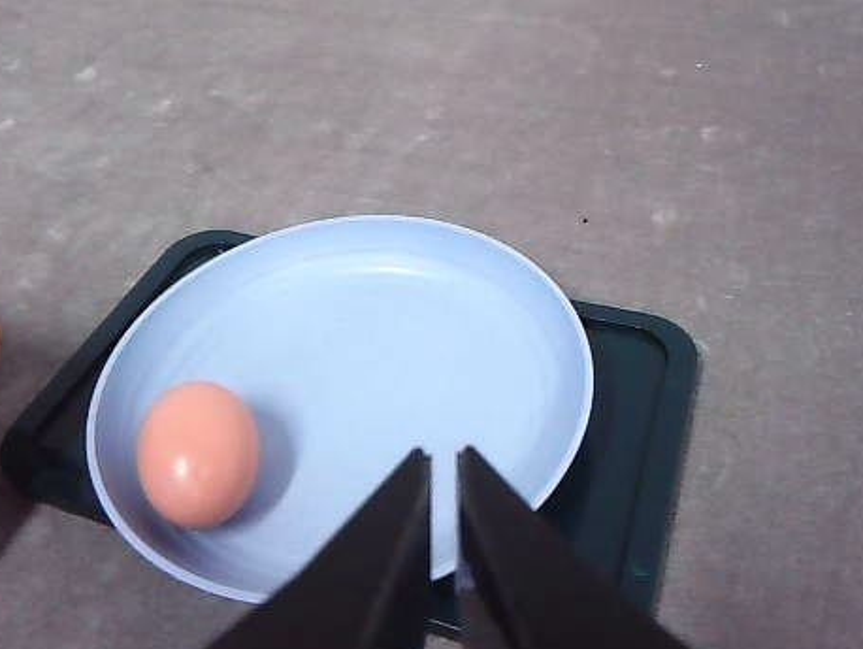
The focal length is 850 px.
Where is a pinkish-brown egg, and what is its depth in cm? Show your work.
Position in the image: (200, 444)
Edge pixels: (198, 382), (198, 527)
Apparent span = 527 − 382 = 145 px
Physical span ≈ 5.3 cm
Distance = focal length × physical span ÷ apparent span = 850 × 5.3 ÷ 145 = 31.1 cm
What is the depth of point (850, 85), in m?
0.53
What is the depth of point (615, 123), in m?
0.52
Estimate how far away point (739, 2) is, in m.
0.62
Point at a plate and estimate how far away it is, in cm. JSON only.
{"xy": [375, 336], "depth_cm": 38.4}
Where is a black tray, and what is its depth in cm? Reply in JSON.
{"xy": [615, 500], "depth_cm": 32.1}
